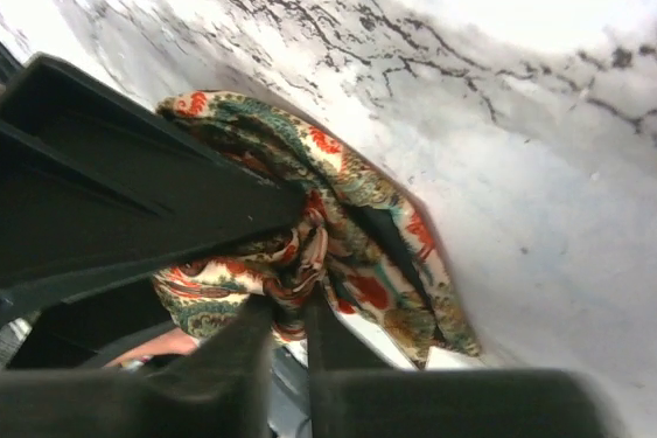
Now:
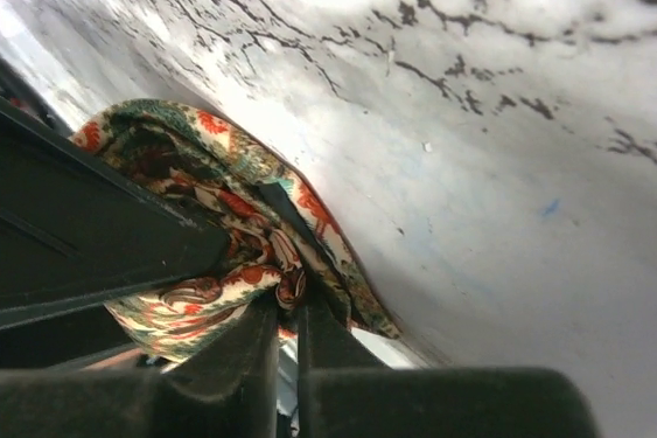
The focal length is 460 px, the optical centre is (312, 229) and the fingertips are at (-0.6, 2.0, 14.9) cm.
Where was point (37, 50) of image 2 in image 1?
[76, 53]
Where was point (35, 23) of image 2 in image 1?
[86, 27]
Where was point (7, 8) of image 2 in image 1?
[50, 10]
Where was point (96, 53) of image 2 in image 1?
[163, 61]
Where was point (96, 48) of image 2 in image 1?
[166, 57]
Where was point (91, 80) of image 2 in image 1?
[142, 86]
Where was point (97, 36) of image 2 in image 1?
[174, 46]
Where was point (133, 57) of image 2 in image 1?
[219, 69]
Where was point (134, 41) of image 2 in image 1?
[230, 54]
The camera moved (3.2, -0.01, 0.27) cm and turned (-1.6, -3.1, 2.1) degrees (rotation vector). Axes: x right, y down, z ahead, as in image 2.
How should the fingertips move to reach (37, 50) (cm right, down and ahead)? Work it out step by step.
Same point in image 1: (76, 53)
Lens distortion: small
Corrected for the turn = (76, 53) rotated by (1.6, 3.1, -2.1) degrees = (98, 51)
Disparity in x = 98 - 37 = 61 px
Pixels from centre = 98 - 312 = -214 px
Depth = (focal length × move right - pixels from centre × move ahead) / disparity = (460 × 3.2 - (-214) × 0.27) / 61 = (1472 - (-57.78)) / 61 = 1529.78 / 61 = 25.1 cm
Right of the camera ≈ -15.2 cm
Down from the camera ≈ -9.9 cm
Offset = (right, down, depth) - fingertips = (-15.2, -9.9, 25.1) - (-0.6, 2.0, 14.9) = (-14.6, -11.9, 10.2) cm
Is that point where the fingertips would close? no
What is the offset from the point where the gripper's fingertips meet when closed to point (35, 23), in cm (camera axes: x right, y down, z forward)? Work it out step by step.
Same point in image 1: (86, 27)
Lens distortion: small
Corrected for the turn = (86, 27) rotated by (1.6, 3.1, -2.1) degrees = (106, 25)
Disparity in x = 106 - 35 = 71 px
Pixels from centre = 106 - 312 = -206 px
Depth = (focal length × move right - pixels from centre × move ahead) / disparity = (460 × 3.2 - (-206) × 0.27) / 71 = (1472 - (-55.62)) / 71 = 1527.62 / 71 = 21.5 cm
Right of the camera ≈ -13.1 cm
Down from the camera ≈ -9.7 cm
Offset = (right, down, depth) - fingertips = (-13.1, -9.7, 21.5) - (-0.6, 2.0, 14.9) = (-12.5, -11.7, 6.6) cm
Is that point where the fingertips would close? no
